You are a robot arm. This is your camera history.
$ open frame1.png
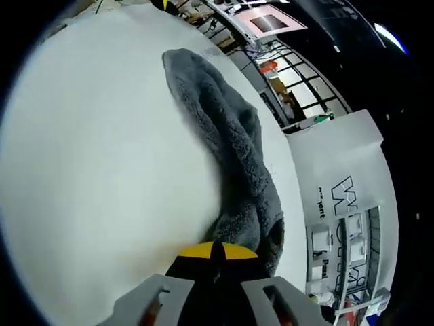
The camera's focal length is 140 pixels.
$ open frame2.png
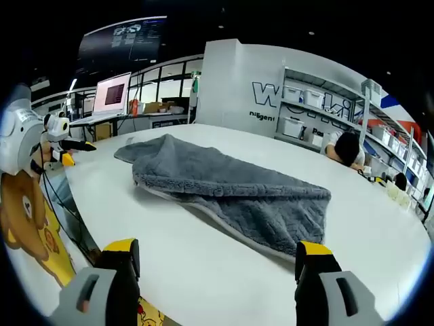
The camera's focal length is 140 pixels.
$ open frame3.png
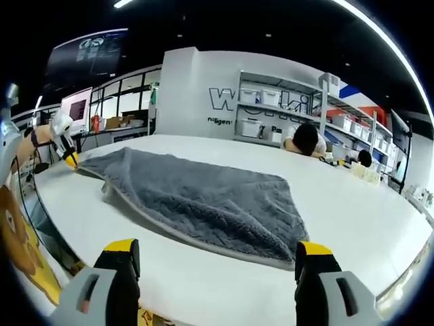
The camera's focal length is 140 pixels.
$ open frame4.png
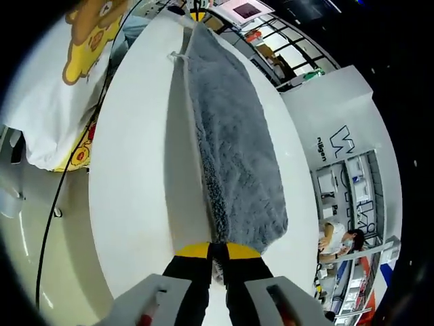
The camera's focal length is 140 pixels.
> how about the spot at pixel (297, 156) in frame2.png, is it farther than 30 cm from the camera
Yes.
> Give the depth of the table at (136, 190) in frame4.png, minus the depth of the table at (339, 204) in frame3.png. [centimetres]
-15.4 cm.
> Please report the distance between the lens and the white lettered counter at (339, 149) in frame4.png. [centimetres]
178.3 cm.
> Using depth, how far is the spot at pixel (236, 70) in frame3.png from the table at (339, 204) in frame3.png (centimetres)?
294.5 cm.
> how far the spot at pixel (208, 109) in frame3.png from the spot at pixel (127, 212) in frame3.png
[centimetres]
267.0 cm.
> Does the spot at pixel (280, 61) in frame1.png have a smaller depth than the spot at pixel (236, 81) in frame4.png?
No.
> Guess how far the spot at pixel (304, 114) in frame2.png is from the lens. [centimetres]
206.4 cm.
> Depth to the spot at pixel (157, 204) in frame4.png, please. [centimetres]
13.7 cm.
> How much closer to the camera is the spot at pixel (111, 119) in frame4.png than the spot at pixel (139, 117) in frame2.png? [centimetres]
172.6 cm.
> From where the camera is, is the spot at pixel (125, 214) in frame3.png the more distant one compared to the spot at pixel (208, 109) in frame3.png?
No.
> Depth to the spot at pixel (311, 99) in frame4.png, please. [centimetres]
200.3 cm.
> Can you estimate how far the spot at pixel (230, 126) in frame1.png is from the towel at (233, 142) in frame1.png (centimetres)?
2.2 cm.
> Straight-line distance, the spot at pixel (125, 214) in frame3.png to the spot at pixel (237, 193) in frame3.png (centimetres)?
21.7 cm.
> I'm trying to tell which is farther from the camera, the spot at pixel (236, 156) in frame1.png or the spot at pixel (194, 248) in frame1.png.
The spot at pixel (236, 156) in frame1.png.
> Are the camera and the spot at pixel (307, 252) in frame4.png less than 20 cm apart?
No.
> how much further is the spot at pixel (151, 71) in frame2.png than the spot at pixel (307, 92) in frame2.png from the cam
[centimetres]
203.7 cm.
